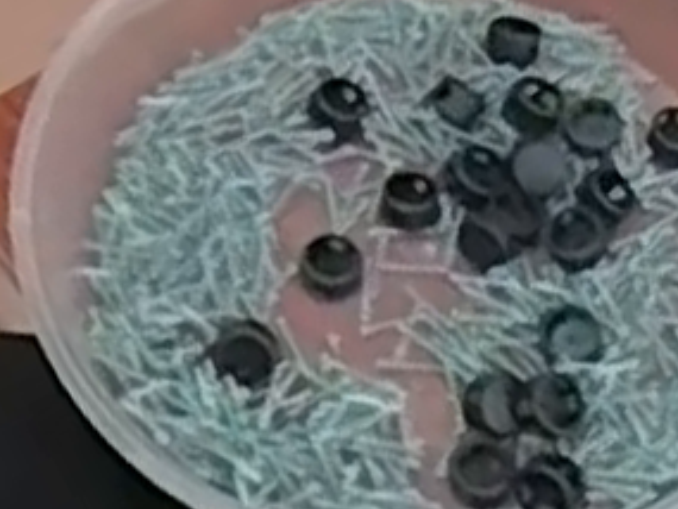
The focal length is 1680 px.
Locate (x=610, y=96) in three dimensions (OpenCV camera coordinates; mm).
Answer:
(86, -50, 527)

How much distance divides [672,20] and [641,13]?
0.012 m

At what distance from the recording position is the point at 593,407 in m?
0.460

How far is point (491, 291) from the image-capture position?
0.485m

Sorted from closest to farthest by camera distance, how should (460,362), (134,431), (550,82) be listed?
(134,431)
(460,362)
(550,82)

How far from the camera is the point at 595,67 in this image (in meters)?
0.535

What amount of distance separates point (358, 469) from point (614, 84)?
0.528ft

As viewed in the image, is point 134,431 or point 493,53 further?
point 493,53

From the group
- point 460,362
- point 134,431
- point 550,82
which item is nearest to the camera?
point 134,431

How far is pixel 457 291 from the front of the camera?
1.592ft

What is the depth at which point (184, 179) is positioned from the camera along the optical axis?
49.9cm

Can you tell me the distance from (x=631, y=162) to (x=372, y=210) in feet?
0.270

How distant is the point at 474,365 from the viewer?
0.470 m

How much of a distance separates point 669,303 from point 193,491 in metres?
0.154

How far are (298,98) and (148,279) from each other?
8.0 cm

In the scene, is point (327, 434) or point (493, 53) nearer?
point (327, 434)

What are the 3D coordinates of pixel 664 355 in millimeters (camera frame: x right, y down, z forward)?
(93, 29, 474)

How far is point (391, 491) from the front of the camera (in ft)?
1.473

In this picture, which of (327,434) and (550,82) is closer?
(327,434)

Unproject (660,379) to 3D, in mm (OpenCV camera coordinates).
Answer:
(90, 35, 468)

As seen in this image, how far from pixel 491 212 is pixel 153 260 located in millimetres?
100

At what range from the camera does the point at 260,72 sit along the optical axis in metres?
0.526

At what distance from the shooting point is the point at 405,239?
497mm
